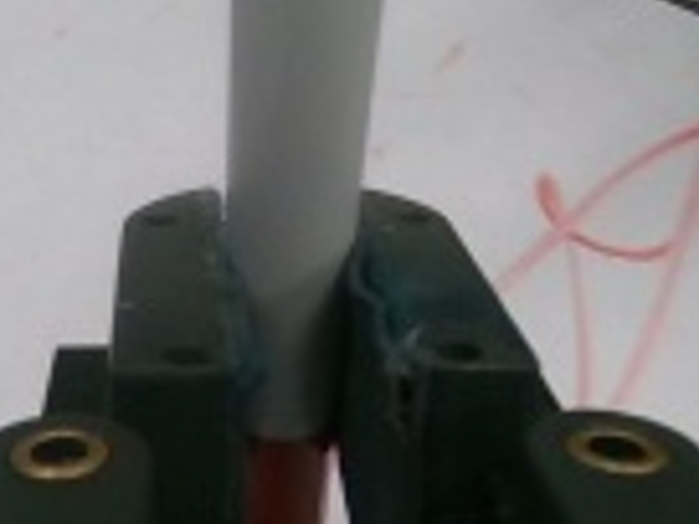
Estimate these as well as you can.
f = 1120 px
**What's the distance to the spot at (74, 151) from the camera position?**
186 mm.

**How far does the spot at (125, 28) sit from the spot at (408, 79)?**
54 mm.

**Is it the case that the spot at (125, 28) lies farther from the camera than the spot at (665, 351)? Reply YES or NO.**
YES.

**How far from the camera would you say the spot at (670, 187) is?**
195 mm.

